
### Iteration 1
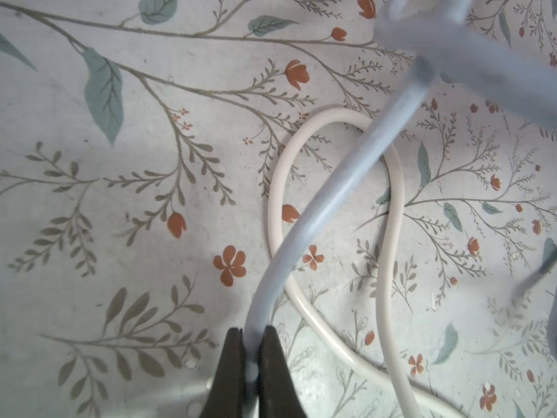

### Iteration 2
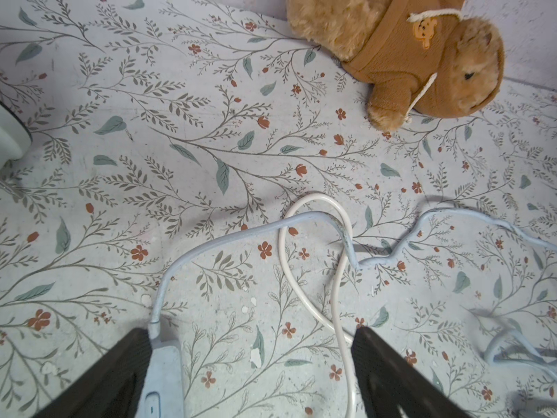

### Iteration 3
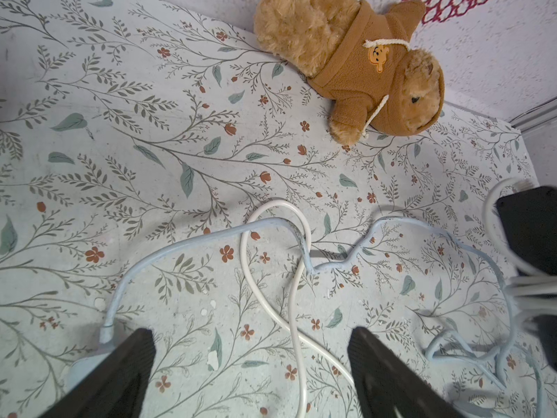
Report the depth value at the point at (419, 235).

37.1 cm

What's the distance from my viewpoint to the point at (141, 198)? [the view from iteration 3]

23.2 cm

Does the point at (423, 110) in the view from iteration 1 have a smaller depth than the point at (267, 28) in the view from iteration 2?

Yes

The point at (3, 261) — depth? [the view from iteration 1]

7.7 cm

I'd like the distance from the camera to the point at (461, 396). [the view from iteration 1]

15.3 cm

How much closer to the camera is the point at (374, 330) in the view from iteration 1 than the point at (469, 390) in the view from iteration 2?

14.3 cm

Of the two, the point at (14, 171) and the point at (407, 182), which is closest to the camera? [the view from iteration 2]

The point at (14, 171)

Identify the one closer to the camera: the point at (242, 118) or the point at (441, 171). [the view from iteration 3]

The point at (242, 118)

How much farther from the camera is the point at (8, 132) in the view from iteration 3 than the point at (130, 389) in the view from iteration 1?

11.1 cm

